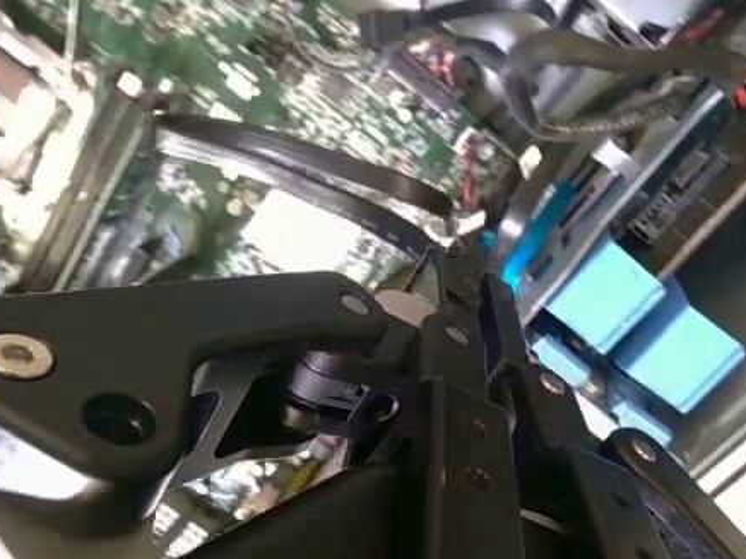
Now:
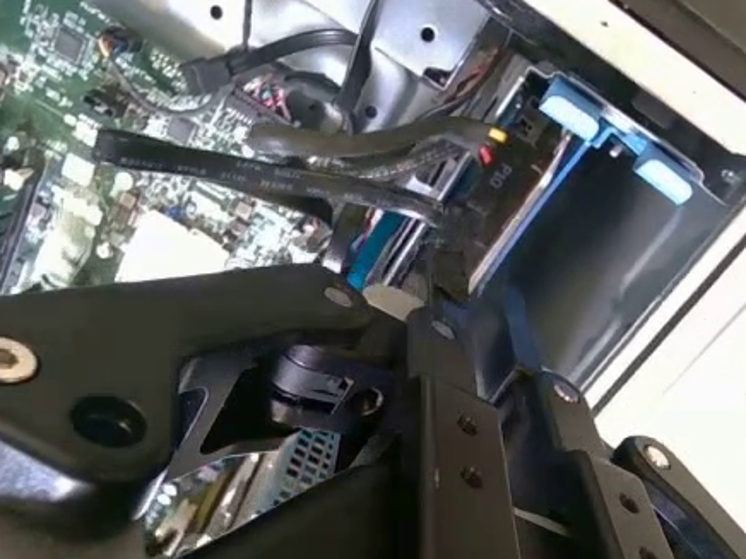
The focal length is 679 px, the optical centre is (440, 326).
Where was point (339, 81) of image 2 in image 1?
[506, 51]
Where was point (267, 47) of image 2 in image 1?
[441, 8]
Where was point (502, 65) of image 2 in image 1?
[726, 28]
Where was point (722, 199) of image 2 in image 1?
out of view
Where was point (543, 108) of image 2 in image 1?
out of view
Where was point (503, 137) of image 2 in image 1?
out of view
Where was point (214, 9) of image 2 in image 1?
out of view
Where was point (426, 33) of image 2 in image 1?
out of view
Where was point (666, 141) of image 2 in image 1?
out of view
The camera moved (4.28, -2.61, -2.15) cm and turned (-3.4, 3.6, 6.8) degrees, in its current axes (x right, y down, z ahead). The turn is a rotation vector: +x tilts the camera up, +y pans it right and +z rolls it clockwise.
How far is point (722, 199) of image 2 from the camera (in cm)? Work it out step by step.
In image 1: out of view, so can't triangulate
Depth: about 18.9 cm
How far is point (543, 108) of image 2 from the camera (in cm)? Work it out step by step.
In image 1: out of view, so can't triangulate
Depth: about 17.8 cm
